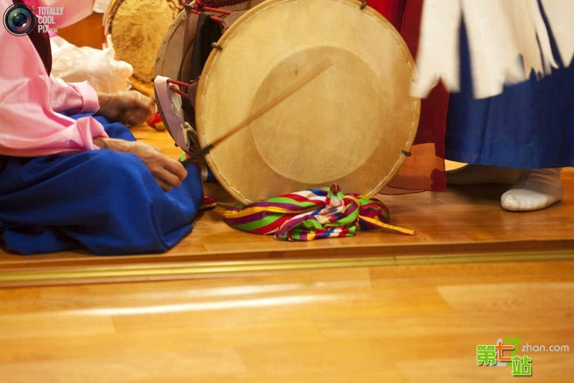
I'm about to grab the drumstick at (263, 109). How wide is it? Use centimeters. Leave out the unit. 1.1
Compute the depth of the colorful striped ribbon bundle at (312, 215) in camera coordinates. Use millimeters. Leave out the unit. 1926
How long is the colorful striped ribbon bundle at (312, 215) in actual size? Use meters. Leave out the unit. 0.355
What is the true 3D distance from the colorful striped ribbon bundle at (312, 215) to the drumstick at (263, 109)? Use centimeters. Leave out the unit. 22.0
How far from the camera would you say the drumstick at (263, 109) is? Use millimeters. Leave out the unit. 1944
